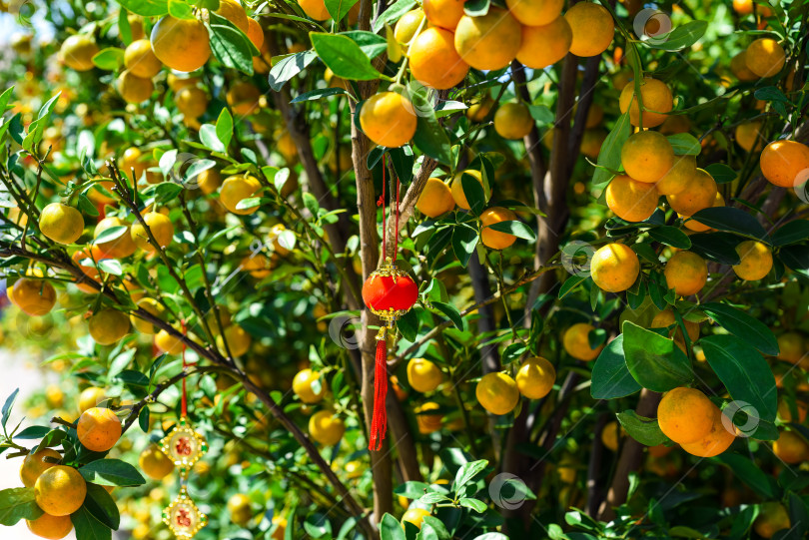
<question>Would the yellow fruit near (488, 39) go between two walls 6.2cm apart?
1: No
2: Yes</question>
<answer>2: Yes</answer>
<question>Would the red tassel go between two walls 2.3cm apart?
1: Yes
2: No</question>
<answer>1: Yes</answer>
<question>Would the green leaf near (743, 374) go between two walls 7cm apart?
1: Yes
2: No</question>
<answer>1: Yes</answer>
<question>Compute the real length of the green leaf near (743, 374).
1: 3.6cm
2: 6.3cm</question>
<answer>2: 6.3cm</answer>
